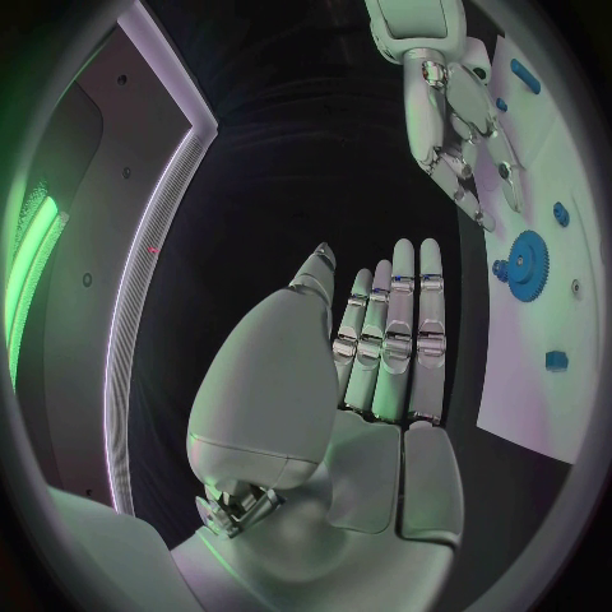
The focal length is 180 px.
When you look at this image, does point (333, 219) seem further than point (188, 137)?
No

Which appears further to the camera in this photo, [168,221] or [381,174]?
[168,221]

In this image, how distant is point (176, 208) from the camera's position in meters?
1.001

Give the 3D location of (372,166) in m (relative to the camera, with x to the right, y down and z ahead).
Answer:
(0.297, -0.520, 0.678)

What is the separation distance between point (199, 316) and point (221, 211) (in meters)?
0.482

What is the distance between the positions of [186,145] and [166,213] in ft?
1.603

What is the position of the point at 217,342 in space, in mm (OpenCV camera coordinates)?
(-399, 124, 701)

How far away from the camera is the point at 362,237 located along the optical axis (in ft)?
2.061

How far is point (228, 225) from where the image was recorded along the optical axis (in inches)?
32.03

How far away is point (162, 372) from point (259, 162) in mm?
1110

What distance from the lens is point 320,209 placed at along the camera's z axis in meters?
0.694

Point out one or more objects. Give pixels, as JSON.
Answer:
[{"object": "blue gear", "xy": [525, 262]}]

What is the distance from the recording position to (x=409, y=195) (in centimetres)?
61.0

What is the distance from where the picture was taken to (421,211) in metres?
0.586

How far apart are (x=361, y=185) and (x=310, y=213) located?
247 millimetres

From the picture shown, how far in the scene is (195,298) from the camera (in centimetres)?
78.0

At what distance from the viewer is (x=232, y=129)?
104.0 centimetres

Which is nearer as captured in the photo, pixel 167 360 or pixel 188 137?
pixel 167 360
